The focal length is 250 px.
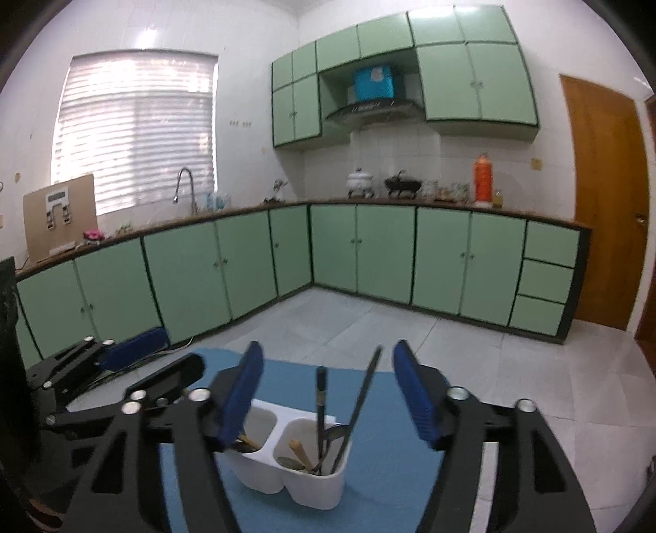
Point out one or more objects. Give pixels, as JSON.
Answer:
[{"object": "short wooden handle", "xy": [299, 450]}]

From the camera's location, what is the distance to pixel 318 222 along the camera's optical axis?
6.779 ft

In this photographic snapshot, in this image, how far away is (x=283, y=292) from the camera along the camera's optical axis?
6.666 feet

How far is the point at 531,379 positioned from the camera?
0.92 metres

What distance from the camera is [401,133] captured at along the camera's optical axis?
1880 mm

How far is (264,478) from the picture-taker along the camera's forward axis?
0.715 feet

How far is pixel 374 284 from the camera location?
1917mm

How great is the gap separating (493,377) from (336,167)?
2.28 meters

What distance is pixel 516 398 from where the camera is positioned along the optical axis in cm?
84.2

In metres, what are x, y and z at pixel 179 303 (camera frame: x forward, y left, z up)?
(1.336, 0.902, -0.142)

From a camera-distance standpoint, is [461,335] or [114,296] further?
[461,335]

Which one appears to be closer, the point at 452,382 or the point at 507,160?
the point at 452,382

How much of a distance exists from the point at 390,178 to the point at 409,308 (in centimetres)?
97.2

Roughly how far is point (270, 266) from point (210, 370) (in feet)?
4.70

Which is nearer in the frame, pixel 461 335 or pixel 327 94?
pixel 461 335

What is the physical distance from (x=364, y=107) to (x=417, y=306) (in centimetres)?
154.3

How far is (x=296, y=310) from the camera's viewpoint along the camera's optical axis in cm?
188.7

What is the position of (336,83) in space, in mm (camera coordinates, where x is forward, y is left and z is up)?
(1878, -77, 1871)
